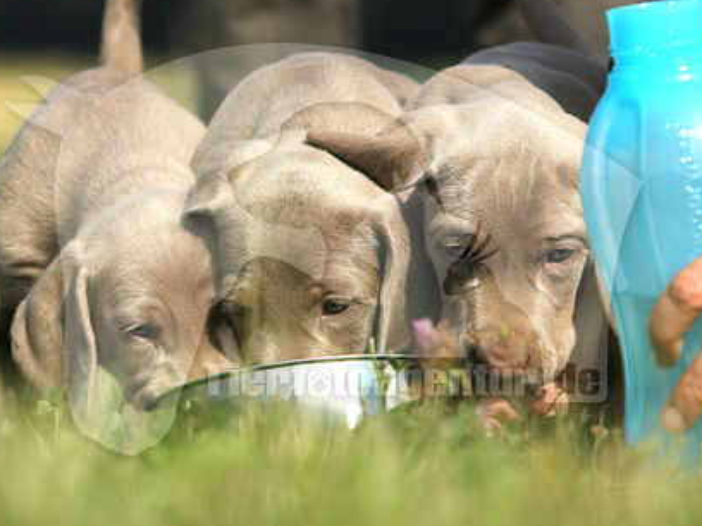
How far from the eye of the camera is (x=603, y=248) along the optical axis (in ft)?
6.40

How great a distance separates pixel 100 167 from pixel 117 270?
426 mm

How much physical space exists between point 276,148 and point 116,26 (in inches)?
44.3

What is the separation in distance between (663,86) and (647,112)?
4 cm

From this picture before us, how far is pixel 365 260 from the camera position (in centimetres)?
217

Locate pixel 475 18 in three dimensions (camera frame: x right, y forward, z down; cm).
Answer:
(41, 403, -81)

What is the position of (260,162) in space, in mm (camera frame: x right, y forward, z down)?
(-169, 2264, -188)

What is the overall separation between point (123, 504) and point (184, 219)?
763 mm

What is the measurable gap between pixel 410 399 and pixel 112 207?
0.75 metres

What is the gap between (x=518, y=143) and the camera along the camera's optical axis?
2.20 meters

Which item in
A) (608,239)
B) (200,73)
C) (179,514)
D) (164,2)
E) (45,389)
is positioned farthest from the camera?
(164,2)

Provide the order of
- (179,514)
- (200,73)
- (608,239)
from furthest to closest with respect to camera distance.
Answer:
(200,73)
(608,239)
(179,514)

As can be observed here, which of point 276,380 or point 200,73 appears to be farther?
point 200,73

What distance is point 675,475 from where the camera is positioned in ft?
5.85

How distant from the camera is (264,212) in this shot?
219 cm

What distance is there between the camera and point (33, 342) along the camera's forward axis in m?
2.40

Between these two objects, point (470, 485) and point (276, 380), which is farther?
point (276, 380)

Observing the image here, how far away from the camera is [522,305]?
2.11 metres

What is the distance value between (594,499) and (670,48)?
0.67 metres

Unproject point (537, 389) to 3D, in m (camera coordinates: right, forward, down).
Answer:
(0.33, 2.12, 0.22)

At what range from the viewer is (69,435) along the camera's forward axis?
204cm

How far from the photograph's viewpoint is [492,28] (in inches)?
153
